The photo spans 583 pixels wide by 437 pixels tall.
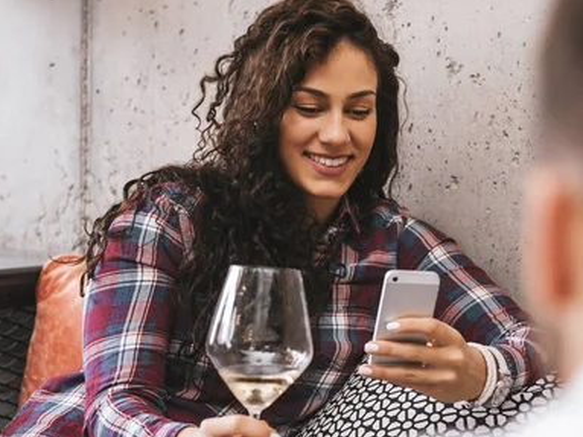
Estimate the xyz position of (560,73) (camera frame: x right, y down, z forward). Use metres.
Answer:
(0.13, -0.07, 0.63)

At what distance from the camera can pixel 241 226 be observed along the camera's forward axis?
6.71 feet

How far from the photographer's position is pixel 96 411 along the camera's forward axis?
1879 mm

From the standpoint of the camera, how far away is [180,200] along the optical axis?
80.9 inches

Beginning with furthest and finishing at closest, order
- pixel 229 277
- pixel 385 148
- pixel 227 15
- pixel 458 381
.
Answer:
pixel 227 15
pixel 385 148
pixel 458 381
pixel 229 277

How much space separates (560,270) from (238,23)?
7.07 ft

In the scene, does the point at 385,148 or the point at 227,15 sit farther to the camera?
the point at 227,15

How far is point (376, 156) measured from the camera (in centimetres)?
226

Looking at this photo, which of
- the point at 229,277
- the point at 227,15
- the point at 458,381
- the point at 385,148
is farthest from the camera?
the point at 227,15

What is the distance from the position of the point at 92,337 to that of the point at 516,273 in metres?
0.80

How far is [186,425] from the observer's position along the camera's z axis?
1732 millimetres

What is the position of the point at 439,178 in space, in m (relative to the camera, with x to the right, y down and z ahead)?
(0.27, -0.07, 2.43)

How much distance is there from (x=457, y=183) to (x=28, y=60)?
4.06 feet

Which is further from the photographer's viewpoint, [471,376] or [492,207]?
[492,207]

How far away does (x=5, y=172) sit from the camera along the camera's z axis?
320 centimetres

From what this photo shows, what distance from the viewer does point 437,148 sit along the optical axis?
242cm

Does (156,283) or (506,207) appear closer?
(156,283)

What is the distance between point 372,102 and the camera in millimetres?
2143

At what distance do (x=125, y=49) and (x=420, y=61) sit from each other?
811 millimetres

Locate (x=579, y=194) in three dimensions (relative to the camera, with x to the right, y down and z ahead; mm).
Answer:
(137, -12, 618)

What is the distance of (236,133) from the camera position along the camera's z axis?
6.85 ft

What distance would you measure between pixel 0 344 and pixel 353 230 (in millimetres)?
868

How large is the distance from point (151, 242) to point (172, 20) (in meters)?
0.98
